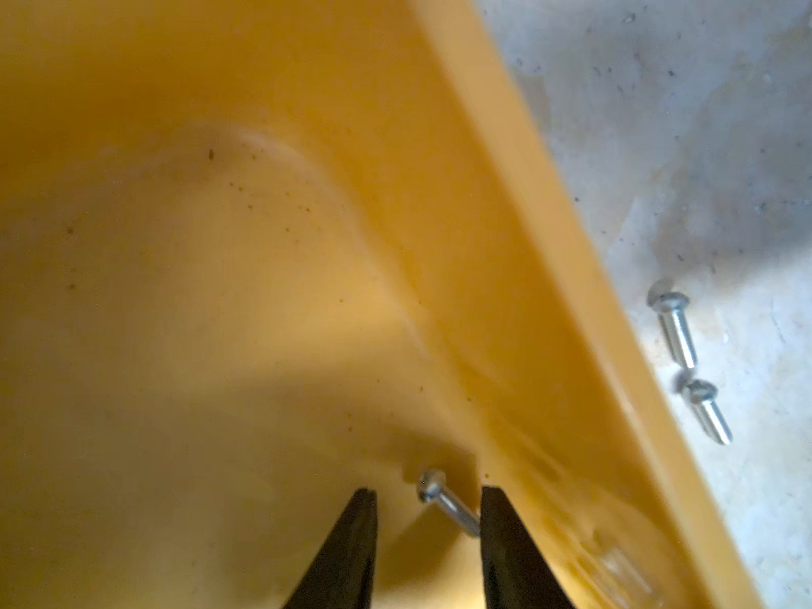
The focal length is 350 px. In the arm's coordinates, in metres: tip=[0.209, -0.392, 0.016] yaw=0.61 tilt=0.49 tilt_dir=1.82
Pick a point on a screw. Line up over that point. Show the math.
Screw: at (432, 486)
Going straight down, the gripper lands at: (442, 501)
Offset right in the image ≈ -0.004 m
Offset up in the image ≈ 0.005 m
Image right, in the arm's axes = (cos(yaw), sin(yaw)) = (cos(0.61), sin(0.61)) = (0.820, 0.573)
Image up, in the arm's axes = (-sin(yaw), cos(yaw)) = (-0.573, 0.820)
Move = offset right * image right + offset up * image up = -0.004 * (0.820, 0.573) + 0.005 * (-0.573, 0.820) = (-0.006, 0.002) m
New position = tip + move = (0.209, -0.392) + (-0.006, 0.002) = (0.203, -0.390) m
Length of the move = sqrt((-0.006)^2 + 0.002^2) = 0.006 m
Lined up before the move (within 0.02 m)? 0.006 < 0.02, so yes
